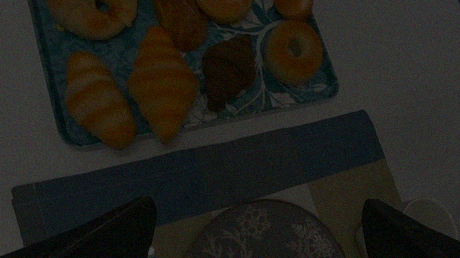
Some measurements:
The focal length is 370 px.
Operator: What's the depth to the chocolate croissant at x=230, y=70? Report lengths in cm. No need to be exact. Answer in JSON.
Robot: {"result_cm": 46}
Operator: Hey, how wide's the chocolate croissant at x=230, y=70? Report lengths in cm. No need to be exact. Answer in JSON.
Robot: {"result_cm": 6}
